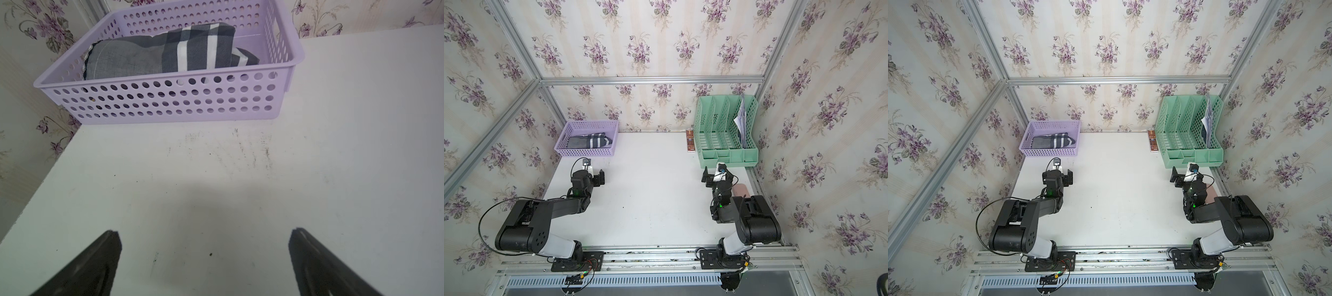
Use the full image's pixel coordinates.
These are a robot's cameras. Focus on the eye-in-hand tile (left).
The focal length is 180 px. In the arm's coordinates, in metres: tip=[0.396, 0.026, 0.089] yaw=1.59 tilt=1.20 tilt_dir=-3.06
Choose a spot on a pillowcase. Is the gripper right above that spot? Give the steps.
Pillowcase: at (162, 52)
Where the gripper would land: (222, 263)
Offset right in the picture ≈ -0.065 m
Offset up in the picture ≈ 0.235 m
Picture right, in the arm's axes = (cos(yaw), sin(yaw)) = (cos(1.59), sin(1.59)) = (-0.019, 1.000)
Picture up, in the arm's axes = (-sin(yaw), cos(yaw)) = (-1.000, -0.019)
Move = offset right × picture right + offset up × picture up = -0.065 × (-0.019, 1.000) + 0.235 × (-1.000, -0.019) = (-0.234, -0.069) m
Target = tip + move = (0.396, 0.026) + (-0.234, -0.069) = (0.162, -0.043) m
Length of the move = √((-0.234)² + (-0.069)²) = 0.244 m
Lined up (within 0.02 m)? 0.244 ≥ 0.02, so no
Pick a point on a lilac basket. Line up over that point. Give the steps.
Lilac basket: at (168, 102)
Where the gripper would land: (222, 263)
Offset right in the picture ≈ -0.056 m
Offset up in the picture ≈ 0.160 m
Picture right, in the arm's axes = (cos(yaw), sin(yaw)) = (cos(1.59), sin(1.59)) = (-0.019, 1.000)
Picture up, in the arm's axes = (-sin(yaw), cos(yaw)) = (-1.000, -0.019)
Move = offset right × picture right + offset up × picture up = -0.056 × (-0.019, 1.000) + 0.160 × (-1.000, -0.019) = (-0.159, -0.059) m
Target = tip + move = (0.396, 0.026) + (-0.159, -0.059) = (0.237, -0.033) m
Length of the move = √((-0.159)² + (-0.059)²) = 0.170 m
Lined up before the move (within 0.02 m)? 0.170 ≥ 0.02, so no
